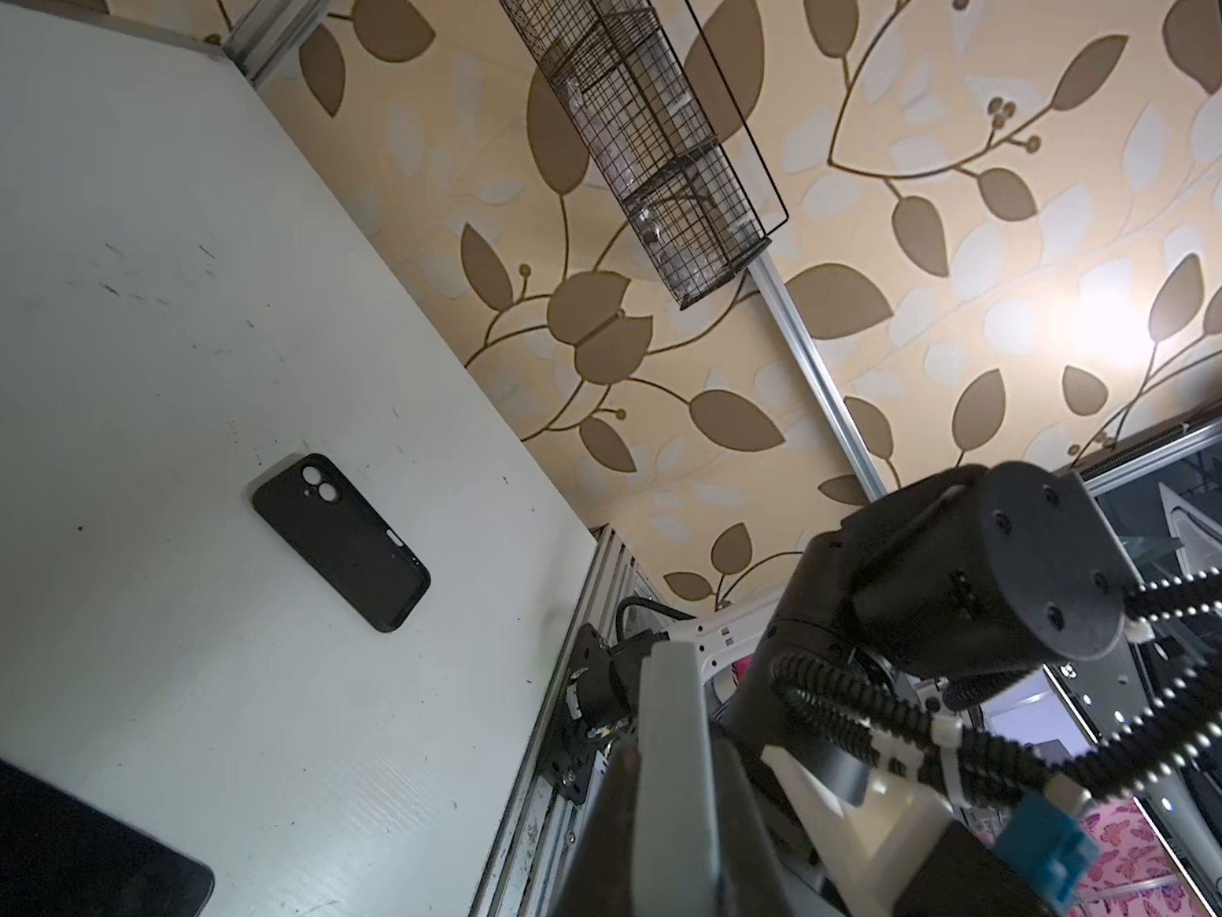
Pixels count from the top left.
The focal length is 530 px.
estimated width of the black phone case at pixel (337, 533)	7.0 cm
